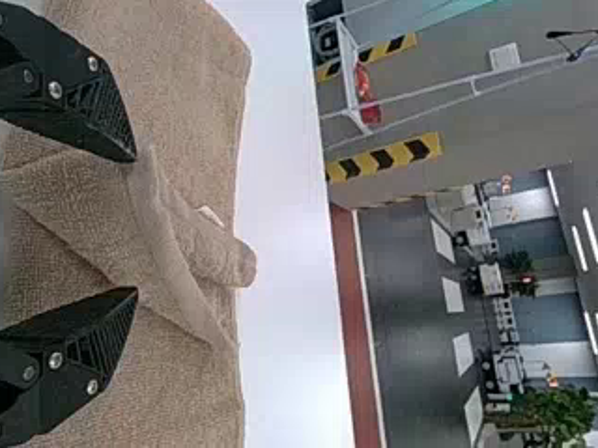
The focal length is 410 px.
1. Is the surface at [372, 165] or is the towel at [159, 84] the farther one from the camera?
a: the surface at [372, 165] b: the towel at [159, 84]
a
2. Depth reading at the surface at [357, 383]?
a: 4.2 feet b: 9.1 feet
b
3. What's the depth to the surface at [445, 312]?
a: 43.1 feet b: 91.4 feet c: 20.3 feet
c
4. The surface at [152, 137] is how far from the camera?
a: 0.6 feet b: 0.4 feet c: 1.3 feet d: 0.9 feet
d
